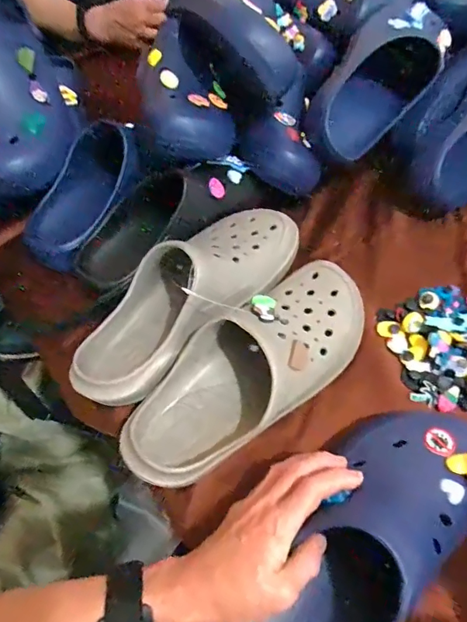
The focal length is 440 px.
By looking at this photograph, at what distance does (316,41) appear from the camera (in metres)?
0.654

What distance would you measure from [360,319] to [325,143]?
0.816 ft

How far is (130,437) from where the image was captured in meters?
0.385

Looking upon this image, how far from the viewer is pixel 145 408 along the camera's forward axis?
405 mm

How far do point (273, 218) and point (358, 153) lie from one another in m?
0.166

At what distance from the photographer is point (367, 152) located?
579 millimetres

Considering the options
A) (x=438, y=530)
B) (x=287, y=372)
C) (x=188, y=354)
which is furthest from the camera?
(x=188, y=354)

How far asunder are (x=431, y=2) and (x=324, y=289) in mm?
492

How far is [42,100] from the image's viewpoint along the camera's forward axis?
0.555 metres

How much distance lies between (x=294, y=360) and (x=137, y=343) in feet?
0.632

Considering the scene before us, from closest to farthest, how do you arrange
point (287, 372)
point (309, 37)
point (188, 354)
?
point (287, 372), point (188, 354), point (309, 37)

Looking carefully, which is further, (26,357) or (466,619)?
(26,357)

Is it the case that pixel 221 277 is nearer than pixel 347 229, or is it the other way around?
pixel 221 277

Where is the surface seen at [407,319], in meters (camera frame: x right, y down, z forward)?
(0.192, 0.009, 0.487)

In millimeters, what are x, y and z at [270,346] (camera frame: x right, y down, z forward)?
(33, 32, 387)

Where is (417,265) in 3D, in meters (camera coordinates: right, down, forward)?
(0.244, -0.060, 0.584)

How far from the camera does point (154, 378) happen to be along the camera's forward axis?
0.424m

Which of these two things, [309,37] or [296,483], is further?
[309,37]

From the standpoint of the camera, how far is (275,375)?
1.241ft

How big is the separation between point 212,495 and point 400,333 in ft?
0.875

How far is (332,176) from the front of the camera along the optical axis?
58.2cm

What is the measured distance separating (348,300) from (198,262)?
164 mm

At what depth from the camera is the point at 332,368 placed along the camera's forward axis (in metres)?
0.441
